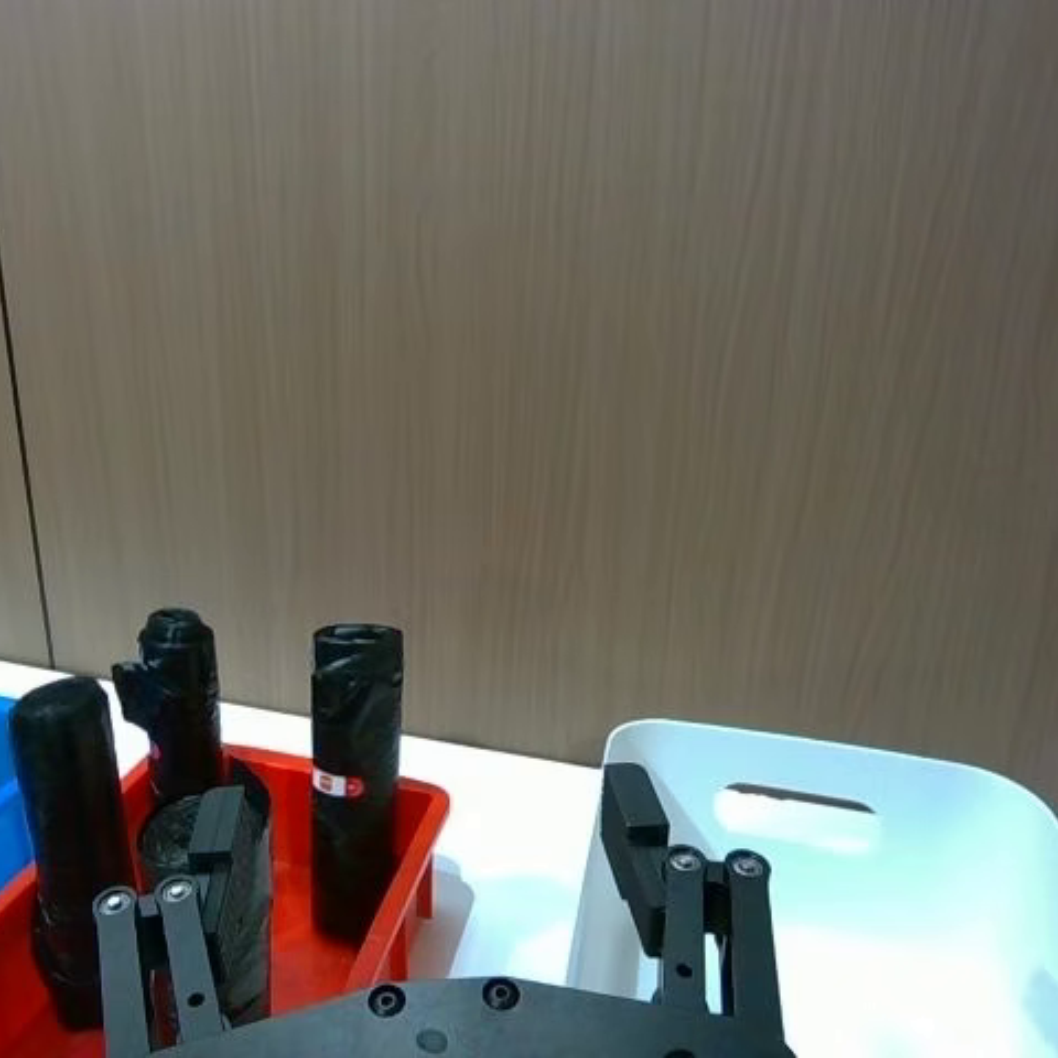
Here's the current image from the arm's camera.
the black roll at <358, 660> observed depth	41.9 centimetres
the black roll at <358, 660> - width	4.1 centimetres
